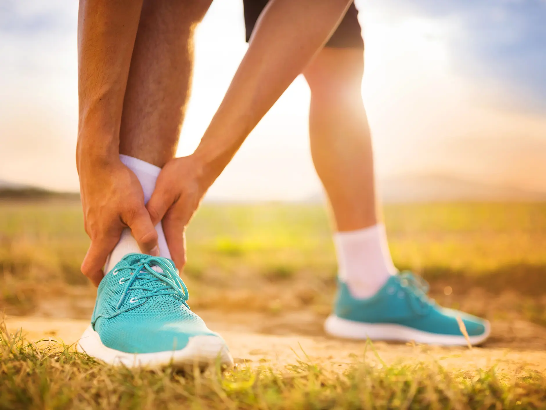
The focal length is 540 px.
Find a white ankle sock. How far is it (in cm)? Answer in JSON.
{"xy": [148, 188], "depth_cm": 70.2}
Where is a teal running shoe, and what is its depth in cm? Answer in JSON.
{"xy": [403, 316], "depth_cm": 94.4}
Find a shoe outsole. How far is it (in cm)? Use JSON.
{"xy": [396, 332], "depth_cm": 95.5}
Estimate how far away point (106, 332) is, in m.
0.62
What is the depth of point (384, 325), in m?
0.96
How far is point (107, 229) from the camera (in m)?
0.67
